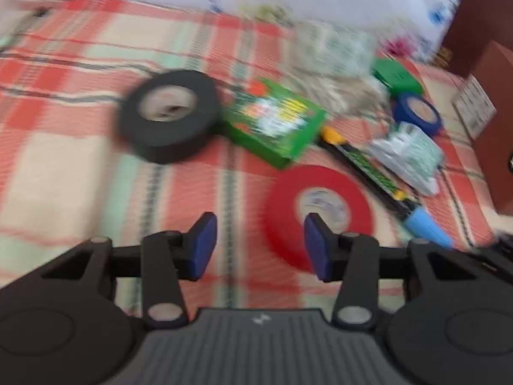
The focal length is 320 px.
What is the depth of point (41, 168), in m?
0.175
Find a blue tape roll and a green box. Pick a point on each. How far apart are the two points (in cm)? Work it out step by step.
Blue tape roll: pixel (417, 114), depth ≈ 29.5 cm
Green box: pixel (274, 122), depth ≈ 23.1 cm
Difference across the image ≈ 14.9 cm
Depth difference = 29.5 - 23.1 = 6.4 cm
Total distance = √(difference across the image² + depth difference²) = √(14.9² + 6.4²) = 16.2 cm
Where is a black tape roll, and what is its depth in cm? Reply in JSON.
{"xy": [169, 115], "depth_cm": 20.6}
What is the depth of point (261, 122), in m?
0.230
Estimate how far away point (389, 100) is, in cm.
32.4
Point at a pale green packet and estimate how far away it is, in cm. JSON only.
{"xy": [409, 155], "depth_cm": 23.1}
